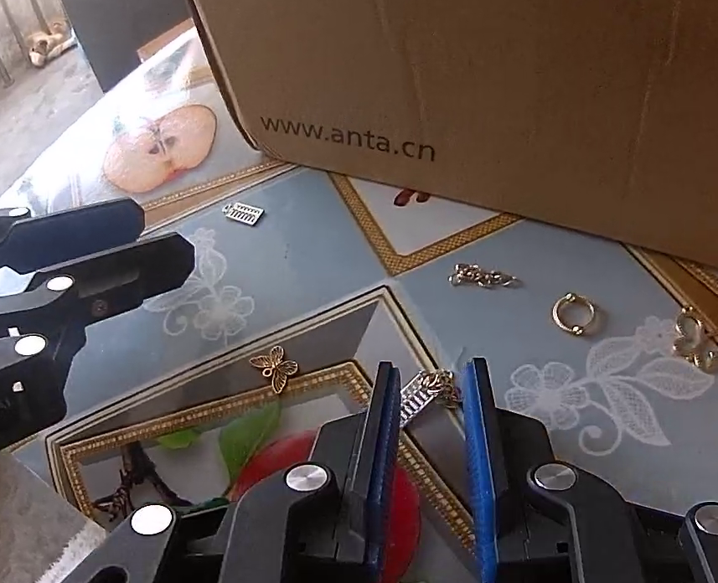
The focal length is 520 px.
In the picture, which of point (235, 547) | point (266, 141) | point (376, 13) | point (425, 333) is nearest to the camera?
point (235, 547)

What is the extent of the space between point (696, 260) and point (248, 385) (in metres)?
0.158

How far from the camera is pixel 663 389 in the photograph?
13.4cm

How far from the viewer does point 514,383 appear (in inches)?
5.84

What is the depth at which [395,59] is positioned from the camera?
15.0 centimetres

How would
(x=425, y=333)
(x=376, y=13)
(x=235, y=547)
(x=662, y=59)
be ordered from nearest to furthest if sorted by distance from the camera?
(x=235, y=547), (x=662, y=59), (x=376, y=13), (x=425, y=333)

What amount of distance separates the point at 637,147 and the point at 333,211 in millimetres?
119

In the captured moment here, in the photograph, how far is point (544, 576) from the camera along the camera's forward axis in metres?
0.066

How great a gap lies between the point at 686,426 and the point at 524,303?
0.067 metres

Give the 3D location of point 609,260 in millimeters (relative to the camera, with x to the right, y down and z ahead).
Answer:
(87, -10, 165)

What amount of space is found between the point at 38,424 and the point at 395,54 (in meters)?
0.145

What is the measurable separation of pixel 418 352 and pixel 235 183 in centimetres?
12.4

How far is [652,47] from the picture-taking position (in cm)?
10.2

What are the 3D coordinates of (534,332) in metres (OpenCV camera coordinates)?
(0.055, 0.013, 0.157)

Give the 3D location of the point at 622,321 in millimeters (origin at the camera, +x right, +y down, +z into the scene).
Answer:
(84, 11, 151)

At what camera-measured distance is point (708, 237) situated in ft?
0.453

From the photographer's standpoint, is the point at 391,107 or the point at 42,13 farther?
the point at 42,13

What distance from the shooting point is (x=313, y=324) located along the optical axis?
0.581 feet

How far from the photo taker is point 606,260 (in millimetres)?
165

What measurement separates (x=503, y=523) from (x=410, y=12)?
0.131 m

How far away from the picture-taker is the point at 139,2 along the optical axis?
1259 millimetres

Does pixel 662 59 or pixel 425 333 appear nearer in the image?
pixel 662 59

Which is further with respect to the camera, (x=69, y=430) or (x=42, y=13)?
(x=42, y=13)
